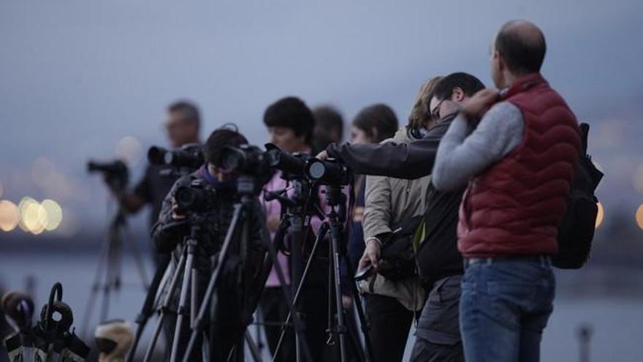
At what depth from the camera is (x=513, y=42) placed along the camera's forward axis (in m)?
9.47

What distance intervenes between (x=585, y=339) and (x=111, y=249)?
3.77 m

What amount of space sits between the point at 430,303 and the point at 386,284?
1.20 m

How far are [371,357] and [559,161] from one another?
2.89 metres

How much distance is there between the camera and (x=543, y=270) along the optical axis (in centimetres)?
946

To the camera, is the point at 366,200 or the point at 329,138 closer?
the point at 366,200

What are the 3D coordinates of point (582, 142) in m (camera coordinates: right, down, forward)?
(1.00, -0.15, 11.44)

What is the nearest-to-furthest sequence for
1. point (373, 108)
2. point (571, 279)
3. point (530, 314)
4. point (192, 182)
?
point (530, 314), point (192, 182), point (373, 108), point (571, 279)

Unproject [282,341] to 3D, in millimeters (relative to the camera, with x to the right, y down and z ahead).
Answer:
(-161, 660, 12266)

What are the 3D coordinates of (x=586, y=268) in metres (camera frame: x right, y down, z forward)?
(2.95, 0.97, 33.19)

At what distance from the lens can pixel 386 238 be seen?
12.1 m

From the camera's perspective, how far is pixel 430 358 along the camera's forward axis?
434 inches

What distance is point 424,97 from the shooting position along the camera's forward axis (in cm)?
1199

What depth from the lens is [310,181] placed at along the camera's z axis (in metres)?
11.6

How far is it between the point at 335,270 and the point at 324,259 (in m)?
1.60

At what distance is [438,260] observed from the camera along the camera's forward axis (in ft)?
36.1

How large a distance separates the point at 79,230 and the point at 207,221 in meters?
29.4

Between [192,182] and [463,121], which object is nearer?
[463,121]

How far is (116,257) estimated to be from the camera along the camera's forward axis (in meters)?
20.2

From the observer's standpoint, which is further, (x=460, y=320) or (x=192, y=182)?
(x=192, y=182)

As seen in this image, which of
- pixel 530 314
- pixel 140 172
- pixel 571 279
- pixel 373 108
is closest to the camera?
pixel 530 314

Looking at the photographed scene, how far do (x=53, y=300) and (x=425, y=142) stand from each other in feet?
6.50

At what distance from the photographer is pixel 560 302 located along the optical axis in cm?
3006
